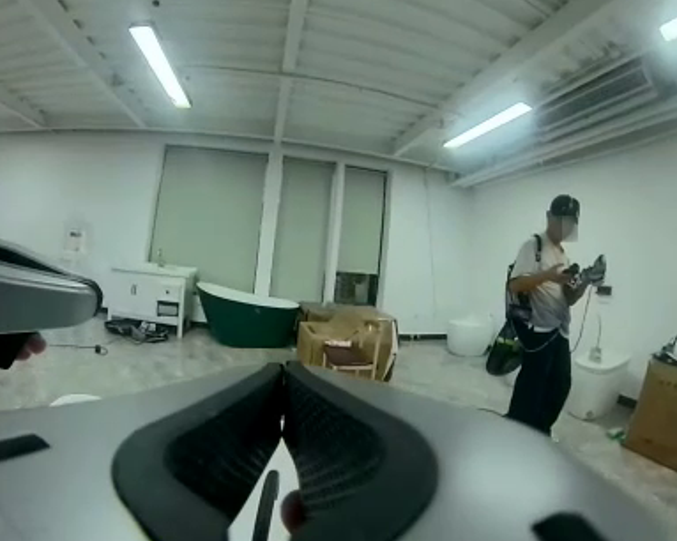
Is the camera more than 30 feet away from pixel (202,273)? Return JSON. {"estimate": false}
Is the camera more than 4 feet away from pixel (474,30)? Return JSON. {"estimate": true}
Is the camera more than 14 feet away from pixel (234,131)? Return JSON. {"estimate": false}
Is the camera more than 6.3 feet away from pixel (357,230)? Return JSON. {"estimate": true}
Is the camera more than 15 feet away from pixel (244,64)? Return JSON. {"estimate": false}
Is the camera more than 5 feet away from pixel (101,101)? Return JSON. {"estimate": true}
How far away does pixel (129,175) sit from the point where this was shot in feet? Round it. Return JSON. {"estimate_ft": 10}
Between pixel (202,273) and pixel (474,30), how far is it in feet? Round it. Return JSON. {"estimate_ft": 13}
